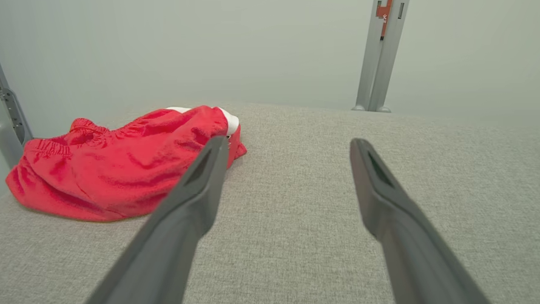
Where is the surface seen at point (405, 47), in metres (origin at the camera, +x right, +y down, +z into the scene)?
(0.331, -0.255, 0.694)

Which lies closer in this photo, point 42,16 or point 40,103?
point 42,16

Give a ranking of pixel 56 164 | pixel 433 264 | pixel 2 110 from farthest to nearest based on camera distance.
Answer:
1. pixel 2 110
2. pixel 56 164
3. pixel 433 264

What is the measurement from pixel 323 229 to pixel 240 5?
1.953 ft

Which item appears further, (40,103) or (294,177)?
(40,103)

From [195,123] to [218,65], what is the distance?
0.527 m

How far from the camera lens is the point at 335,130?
397 millimetres

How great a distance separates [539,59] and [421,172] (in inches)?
26.01

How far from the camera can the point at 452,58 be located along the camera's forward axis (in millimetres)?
695

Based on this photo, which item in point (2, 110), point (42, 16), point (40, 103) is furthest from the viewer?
point (40, 103)

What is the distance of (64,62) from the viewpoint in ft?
2.571

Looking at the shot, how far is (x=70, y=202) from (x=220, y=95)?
22.16 inches

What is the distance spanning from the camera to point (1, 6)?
71.3 centimetres

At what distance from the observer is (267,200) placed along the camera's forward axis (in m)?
0.283

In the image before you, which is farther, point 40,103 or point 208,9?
point 40,103

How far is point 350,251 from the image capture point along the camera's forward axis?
0.784 ft

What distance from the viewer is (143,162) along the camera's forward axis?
0.894 feet

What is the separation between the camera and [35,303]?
210mm

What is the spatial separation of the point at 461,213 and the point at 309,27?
55.4 cm

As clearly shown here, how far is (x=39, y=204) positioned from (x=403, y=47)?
747mm

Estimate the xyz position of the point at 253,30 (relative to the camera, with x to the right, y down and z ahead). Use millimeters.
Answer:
(-38, -296, 700)

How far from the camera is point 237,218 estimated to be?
266mm

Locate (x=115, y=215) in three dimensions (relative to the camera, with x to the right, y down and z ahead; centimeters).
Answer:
(-13.3, 5.5, 26.2)
